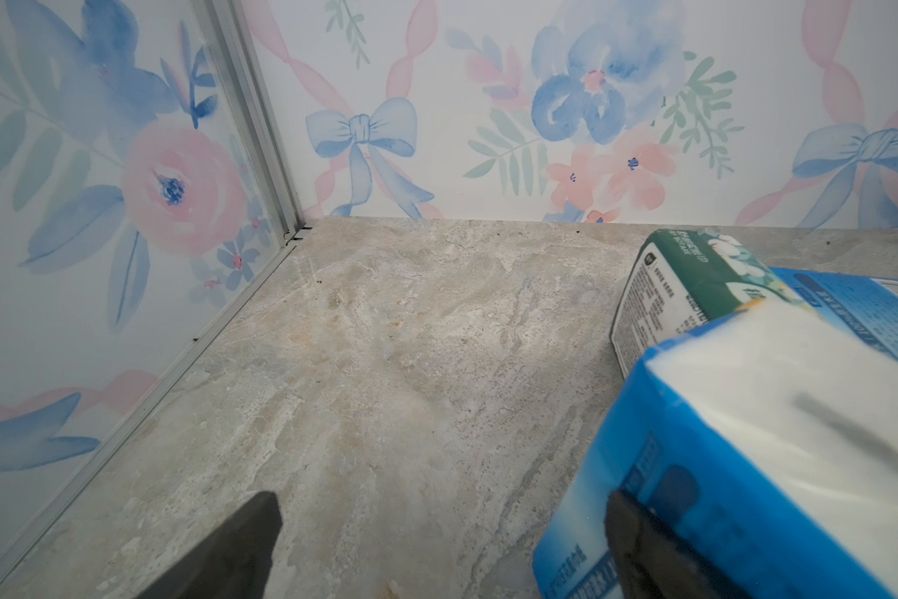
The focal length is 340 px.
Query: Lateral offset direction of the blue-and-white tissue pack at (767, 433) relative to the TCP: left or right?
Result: right
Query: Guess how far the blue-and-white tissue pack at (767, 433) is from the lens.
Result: about 0.065 meters
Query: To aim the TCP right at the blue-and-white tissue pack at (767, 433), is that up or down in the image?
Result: up
